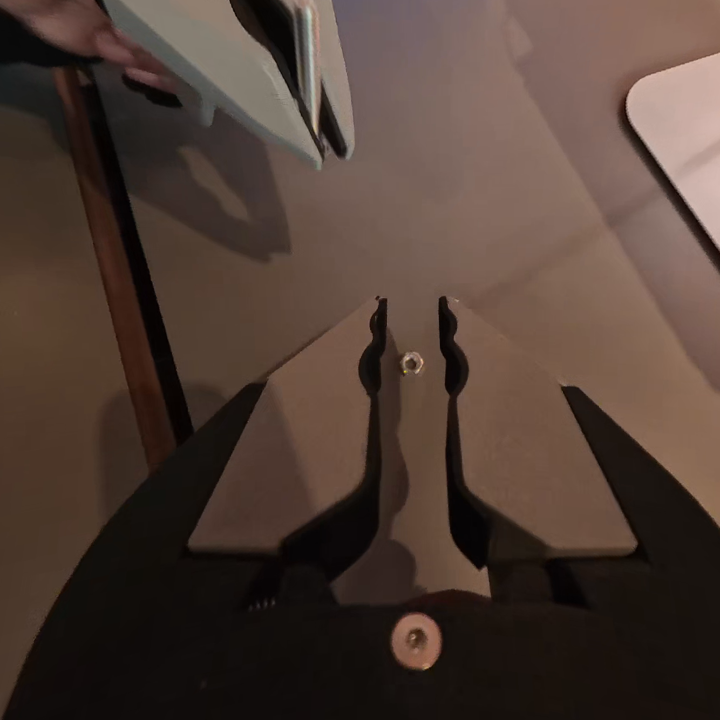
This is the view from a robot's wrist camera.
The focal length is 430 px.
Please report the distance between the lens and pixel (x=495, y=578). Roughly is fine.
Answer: It's about 3 in away.
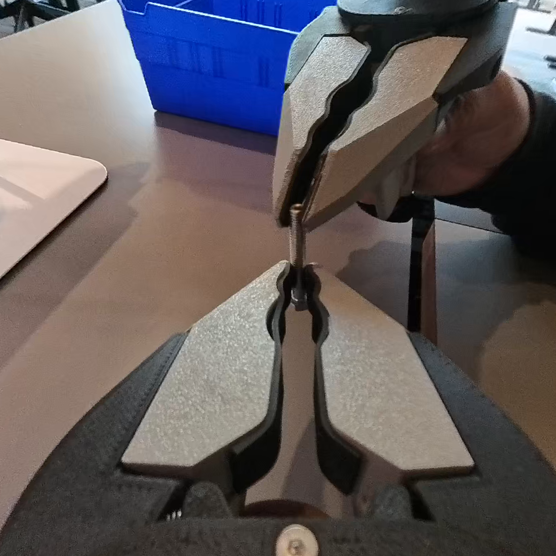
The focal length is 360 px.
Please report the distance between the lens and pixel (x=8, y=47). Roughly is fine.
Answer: It's about 21 in away.
